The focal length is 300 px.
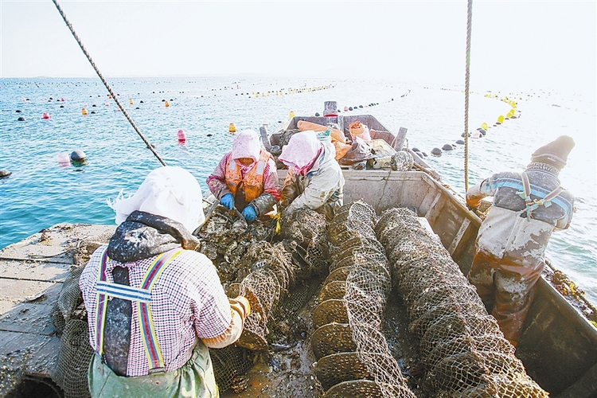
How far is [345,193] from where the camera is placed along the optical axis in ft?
19.5

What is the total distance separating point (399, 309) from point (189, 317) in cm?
250

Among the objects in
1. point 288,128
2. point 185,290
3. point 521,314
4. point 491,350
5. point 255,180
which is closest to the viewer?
point 185,290

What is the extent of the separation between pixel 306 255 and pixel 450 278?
157cm

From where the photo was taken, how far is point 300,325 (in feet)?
10.7

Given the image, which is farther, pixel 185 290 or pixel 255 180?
pixel 255 180

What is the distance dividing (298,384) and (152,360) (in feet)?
4.88

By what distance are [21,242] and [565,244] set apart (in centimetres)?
1302

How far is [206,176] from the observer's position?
1415 centimetres

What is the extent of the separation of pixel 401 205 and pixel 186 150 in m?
15.7

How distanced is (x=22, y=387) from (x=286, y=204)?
3.46 m

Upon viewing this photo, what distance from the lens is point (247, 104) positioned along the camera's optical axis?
41.1 metres

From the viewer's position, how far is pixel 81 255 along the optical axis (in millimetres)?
4207

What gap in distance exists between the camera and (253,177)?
4625mm

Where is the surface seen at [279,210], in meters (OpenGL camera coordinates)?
(-0.31, -0.19, -5.11)

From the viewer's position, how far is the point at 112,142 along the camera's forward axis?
1973 centimetres

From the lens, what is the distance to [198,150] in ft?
60.7

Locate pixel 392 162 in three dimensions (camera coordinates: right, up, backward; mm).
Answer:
(1882, 723, -6074)

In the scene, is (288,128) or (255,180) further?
(288,128)

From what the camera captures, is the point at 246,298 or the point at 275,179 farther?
the point at 275,179

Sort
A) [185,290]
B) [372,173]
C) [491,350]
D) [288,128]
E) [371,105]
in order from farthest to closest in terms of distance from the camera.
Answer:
1. [371,105]
2. [288,128]
3. [372,173]
4. [491,350]
5. [185,290]

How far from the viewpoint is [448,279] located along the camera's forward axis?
9.68ft

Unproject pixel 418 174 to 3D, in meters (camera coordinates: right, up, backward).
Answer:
(2.32, 0.47, -5.89)
